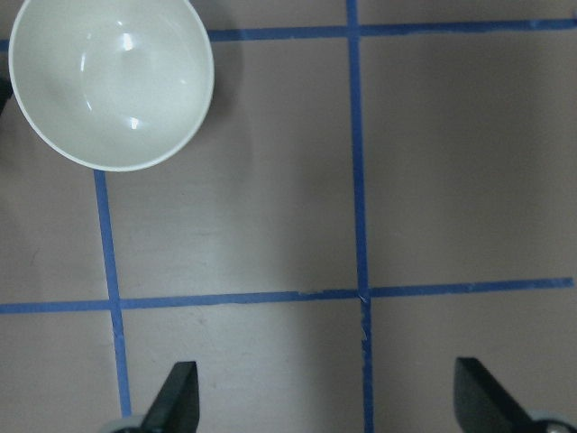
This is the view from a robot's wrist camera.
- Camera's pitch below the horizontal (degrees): 83
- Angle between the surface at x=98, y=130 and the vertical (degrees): 29
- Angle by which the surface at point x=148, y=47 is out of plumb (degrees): 81
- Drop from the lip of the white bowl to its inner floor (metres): 0.068
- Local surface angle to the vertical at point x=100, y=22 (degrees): 31
